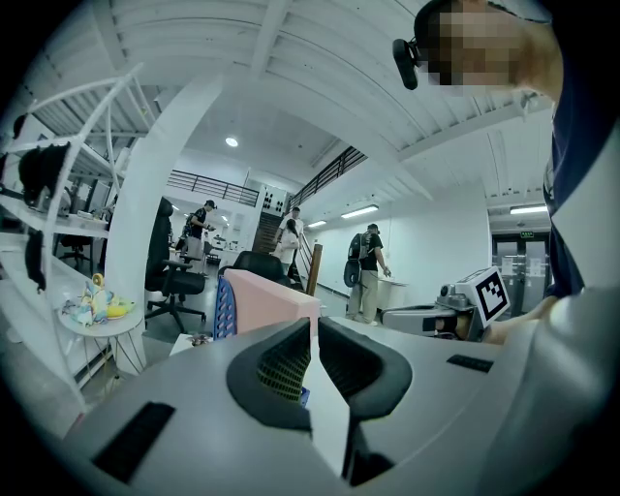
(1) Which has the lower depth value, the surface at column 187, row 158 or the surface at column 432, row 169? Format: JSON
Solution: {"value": "surface at column 432, row 169"}
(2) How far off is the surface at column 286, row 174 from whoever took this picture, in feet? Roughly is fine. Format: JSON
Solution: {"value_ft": 21}
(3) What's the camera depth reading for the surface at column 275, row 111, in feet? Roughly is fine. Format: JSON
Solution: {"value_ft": 12}
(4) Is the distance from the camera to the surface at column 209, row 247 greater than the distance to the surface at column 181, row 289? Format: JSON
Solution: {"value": true}
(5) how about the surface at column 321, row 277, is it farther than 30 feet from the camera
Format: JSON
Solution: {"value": false}
